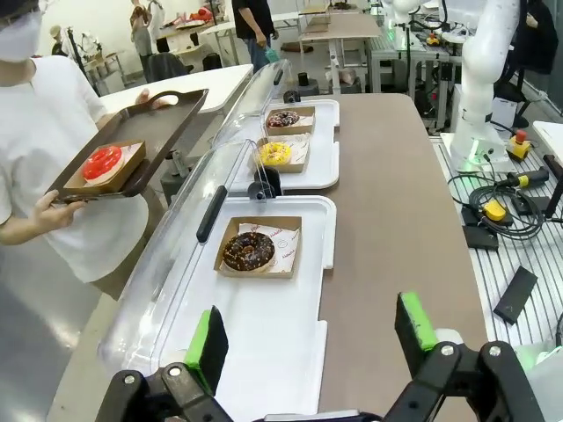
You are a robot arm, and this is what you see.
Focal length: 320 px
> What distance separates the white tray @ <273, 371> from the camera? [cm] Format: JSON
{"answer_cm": 41.6}
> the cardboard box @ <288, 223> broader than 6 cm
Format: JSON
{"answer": true}
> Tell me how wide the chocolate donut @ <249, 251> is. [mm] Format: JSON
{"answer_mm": 90}
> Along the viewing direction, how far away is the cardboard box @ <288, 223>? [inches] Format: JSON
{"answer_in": 23.8}
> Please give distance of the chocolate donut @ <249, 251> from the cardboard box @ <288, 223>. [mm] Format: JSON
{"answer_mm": 97}
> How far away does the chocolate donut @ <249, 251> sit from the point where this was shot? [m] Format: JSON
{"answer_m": 0.556}
